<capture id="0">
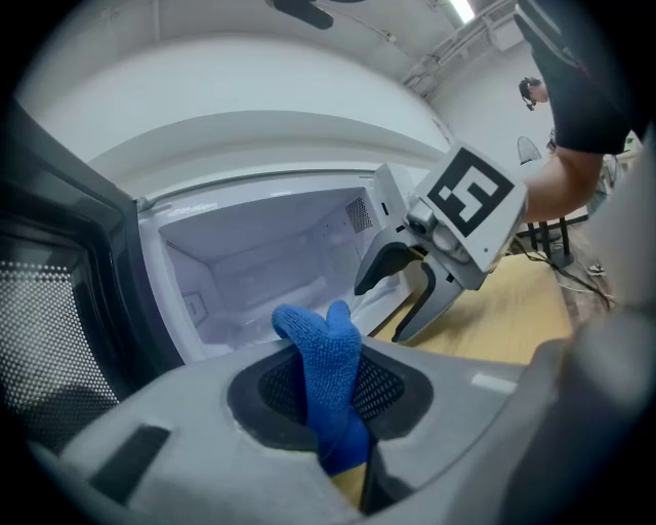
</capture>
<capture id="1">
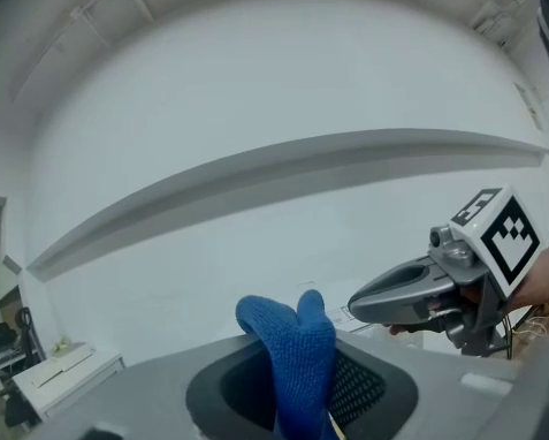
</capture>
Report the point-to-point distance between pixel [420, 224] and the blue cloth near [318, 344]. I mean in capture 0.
approx 131 mm
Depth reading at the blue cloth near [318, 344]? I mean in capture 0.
That's 69 mm.
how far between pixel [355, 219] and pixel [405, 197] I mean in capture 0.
About 100 mm apart.
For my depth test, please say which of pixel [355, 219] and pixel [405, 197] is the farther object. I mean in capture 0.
I'd go with pixel [355, 219].
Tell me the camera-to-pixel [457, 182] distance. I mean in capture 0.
I'd estimate 95 mm.
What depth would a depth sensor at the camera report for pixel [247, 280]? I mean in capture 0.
About 373 mm.
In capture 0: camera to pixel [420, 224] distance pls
129 mm, roughly.
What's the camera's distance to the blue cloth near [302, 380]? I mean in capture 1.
60 mm.
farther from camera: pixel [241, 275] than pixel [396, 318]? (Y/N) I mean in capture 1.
Y.
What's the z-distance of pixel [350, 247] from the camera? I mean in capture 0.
Maybe 328 mm.
